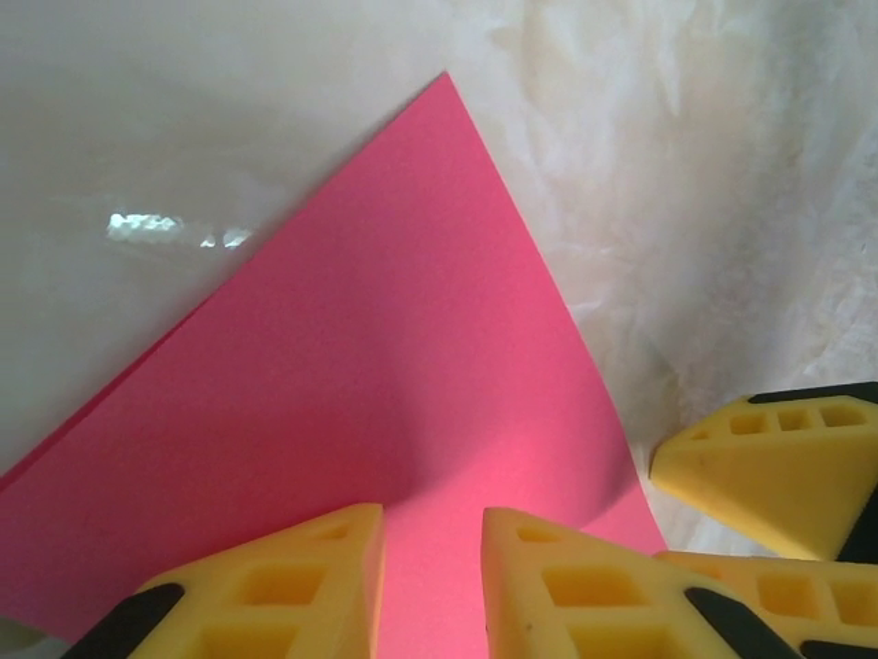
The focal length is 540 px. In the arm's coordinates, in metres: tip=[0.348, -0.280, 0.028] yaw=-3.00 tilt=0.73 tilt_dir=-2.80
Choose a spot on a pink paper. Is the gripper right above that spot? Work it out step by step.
Pink paper: at (391, 357)
Spot straight below the gripper: (392, 499)
Gap right in the image ≈ 0.000 m
Gap up in the image ≈ 0.028 m
Image right, in the arm's axes = (cos(yaw), sin(yaw)) = (cos(-3.00), sin(-3.00)) = (-0.990, -0.141)
Image up, in the arm's axes = (-sin(yaw), cos(yaw)) = (0.141, -0.990)
Move = gap right · image right + gap up · image up = 0.000 · (-0.990, -0.141) + 0.028 · (0.141, -0.990) = (0.004, -0.028) m
Target = tip + move = (0.348, -0.280) + (0.004, -0.028) = (0.352, -0.308) m
Distance to move = √(0.004² + (-0.028)²) = 0.028 m
Lined up (within 0.02 m)? 0.028 ≥ 0.02, so no
